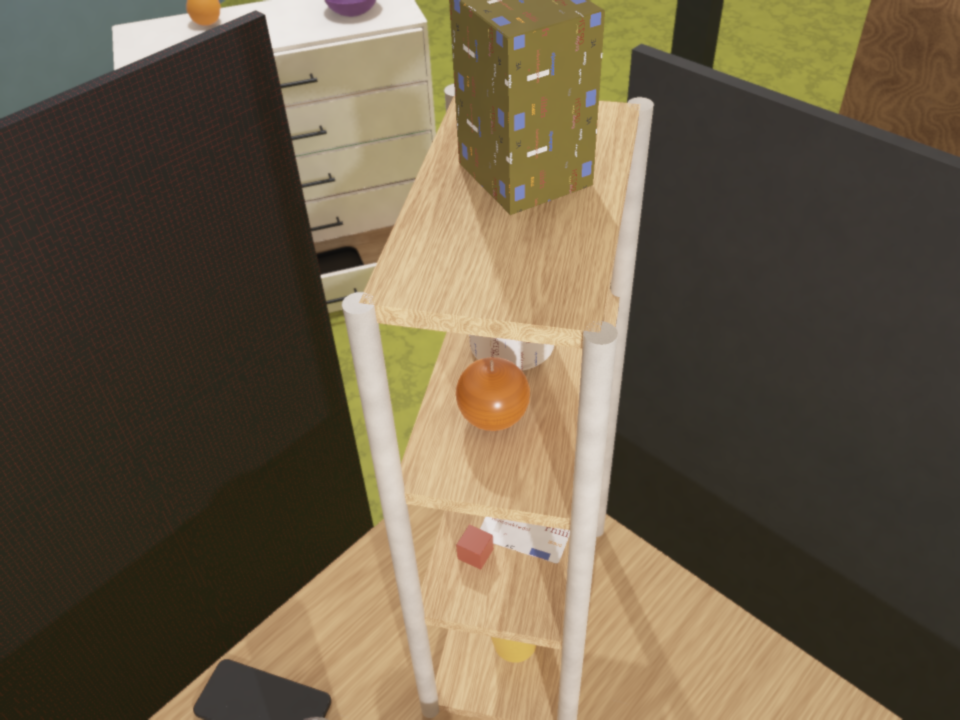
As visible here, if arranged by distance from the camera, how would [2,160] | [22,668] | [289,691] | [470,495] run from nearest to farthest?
1. [470,495]
2. [2,160]
3. [289,691]
4. [22,668]

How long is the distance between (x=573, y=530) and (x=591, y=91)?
314 millimetres

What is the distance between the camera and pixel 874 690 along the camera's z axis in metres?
1.454

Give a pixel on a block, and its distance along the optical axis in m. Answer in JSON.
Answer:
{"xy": [475, 546], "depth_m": 0.850}

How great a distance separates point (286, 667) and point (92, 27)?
10.361 feet

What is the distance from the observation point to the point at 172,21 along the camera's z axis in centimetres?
221.0

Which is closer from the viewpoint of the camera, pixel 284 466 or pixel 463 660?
pixel 463 660

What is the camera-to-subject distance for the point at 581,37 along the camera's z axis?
543 mm

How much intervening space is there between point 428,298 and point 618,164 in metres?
0.194

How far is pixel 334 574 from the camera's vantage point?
3.624ft

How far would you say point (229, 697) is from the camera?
990mm

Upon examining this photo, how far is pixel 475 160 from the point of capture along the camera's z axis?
2.052ft

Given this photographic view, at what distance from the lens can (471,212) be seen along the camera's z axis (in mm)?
613

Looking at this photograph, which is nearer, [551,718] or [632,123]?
[632,123]

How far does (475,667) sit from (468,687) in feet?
0.080

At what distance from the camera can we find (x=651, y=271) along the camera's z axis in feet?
4.185

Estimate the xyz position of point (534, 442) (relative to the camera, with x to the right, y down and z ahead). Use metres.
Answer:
(0.044, 0.067, 0.720)

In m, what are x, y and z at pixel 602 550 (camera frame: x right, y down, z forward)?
(0.154, 0.239, 1.115)

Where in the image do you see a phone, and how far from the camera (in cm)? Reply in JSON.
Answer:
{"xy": [257, 696], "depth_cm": 99.0}
